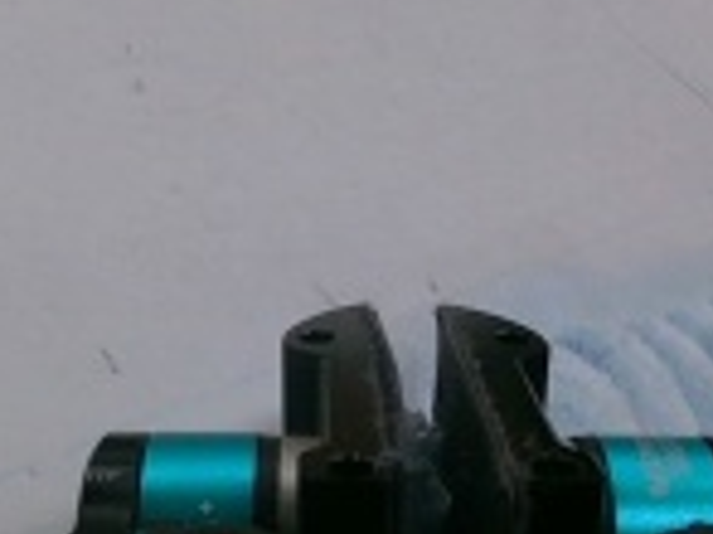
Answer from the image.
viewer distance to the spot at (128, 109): 8.2 in
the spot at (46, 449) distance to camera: 5.8 in
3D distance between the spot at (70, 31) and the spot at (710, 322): 5.7 in
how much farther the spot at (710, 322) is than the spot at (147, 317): 2.0 in
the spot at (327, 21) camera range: 10.0 in
